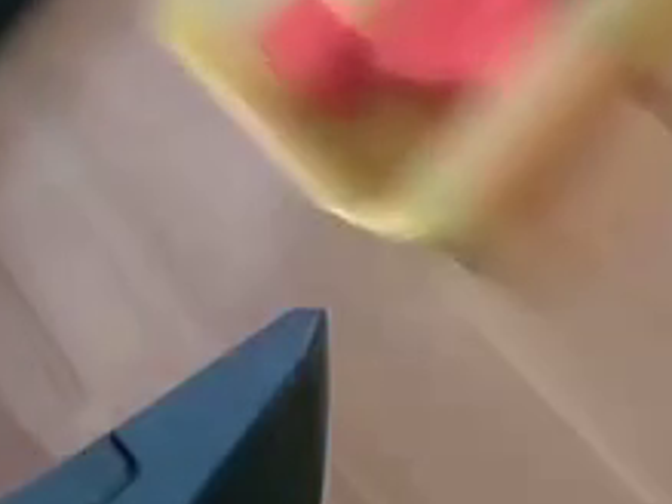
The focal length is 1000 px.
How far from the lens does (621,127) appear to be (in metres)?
0.31

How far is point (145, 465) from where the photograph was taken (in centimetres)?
7.3

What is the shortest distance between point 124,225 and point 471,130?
182mm

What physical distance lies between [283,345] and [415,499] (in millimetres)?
228

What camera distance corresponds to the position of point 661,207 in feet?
0.97

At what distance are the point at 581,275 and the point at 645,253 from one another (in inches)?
0.82

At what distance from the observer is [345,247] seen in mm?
349

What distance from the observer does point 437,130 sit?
0.34 metres

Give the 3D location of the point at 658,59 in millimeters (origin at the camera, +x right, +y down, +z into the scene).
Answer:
(104, -61, 307)

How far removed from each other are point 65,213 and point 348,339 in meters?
0.15

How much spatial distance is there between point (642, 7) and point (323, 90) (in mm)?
108

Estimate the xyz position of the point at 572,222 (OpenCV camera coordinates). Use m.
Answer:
(0.075, -0.009, 0.308)

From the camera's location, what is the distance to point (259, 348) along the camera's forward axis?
9.6 centimetres

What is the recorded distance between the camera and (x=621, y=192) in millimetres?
302

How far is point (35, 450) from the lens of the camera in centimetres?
39.6

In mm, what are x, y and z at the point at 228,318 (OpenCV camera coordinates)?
(-37, 23, 366)

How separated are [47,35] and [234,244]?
157 millimetres

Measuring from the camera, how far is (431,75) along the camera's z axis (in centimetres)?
31.8
